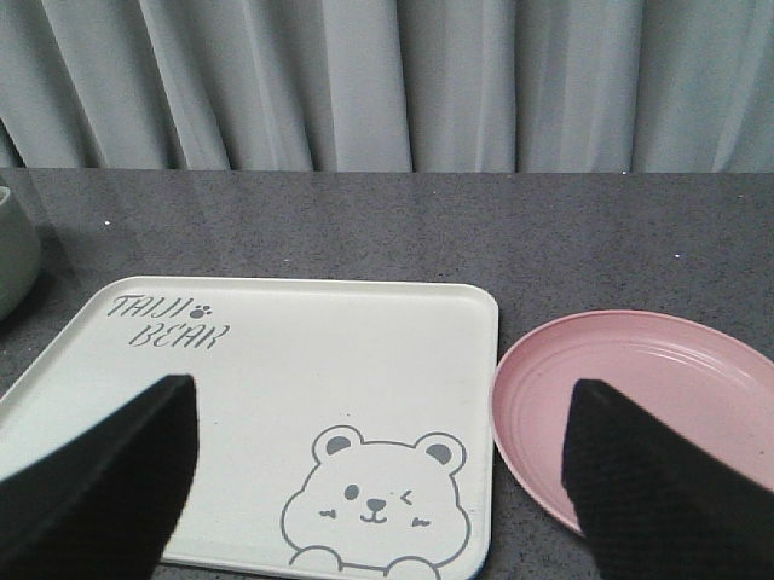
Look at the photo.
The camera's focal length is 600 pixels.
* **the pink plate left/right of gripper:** Right
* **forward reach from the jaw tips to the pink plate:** 26 centimetres
